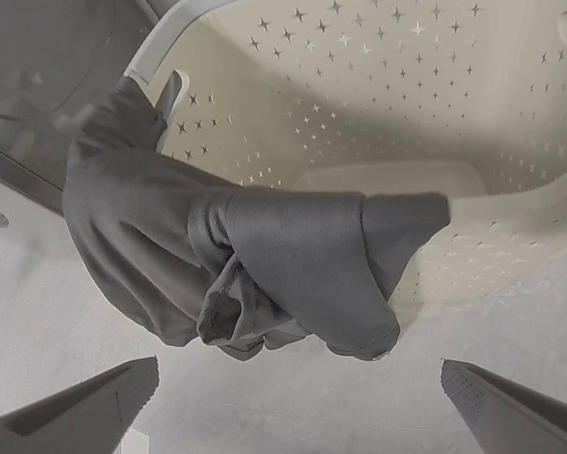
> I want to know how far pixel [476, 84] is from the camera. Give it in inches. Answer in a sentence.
In this image, the depth of pixel [476, 84] is roughly 12.1 inches.
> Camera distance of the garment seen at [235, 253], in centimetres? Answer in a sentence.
The camera is separated from the garment seen at [235, 253] by 17.3 centimetres.
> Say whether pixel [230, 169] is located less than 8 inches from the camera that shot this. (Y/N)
N
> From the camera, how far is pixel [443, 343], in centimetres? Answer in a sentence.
Pixel [443, 343] sits 37.6 centimetres from the camera.
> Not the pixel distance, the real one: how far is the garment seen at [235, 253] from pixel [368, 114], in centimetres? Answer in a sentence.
Going straight from the garment seen at [235, 253] to pixel [368, 114] covers 32.8 centimetres.
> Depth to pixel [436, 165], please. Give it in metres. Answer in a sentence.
Relative to the camera, pixel [436, 165] sits at a depth of 0.466 metres.
